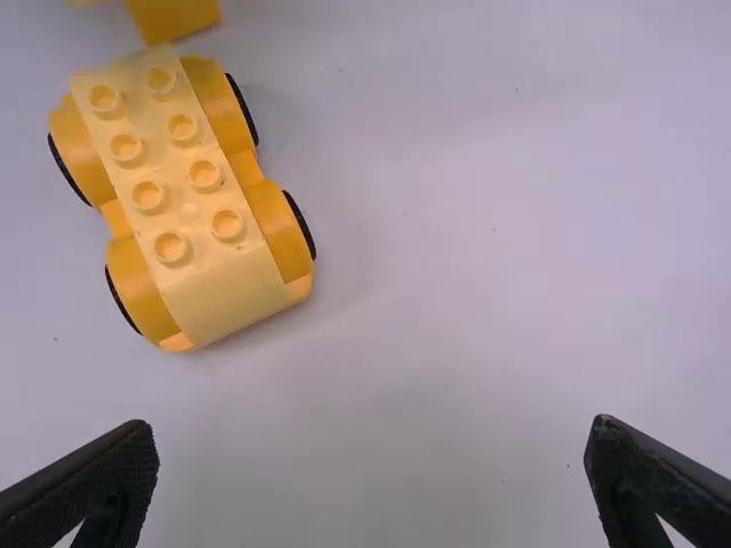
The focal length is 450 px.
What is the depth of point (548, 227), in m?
0.183
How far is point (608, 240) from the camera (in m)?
0.186
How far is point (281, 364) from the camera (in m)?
0.158
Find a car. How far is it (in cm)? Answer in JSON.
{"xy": [187, 199], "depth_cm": 12.5}
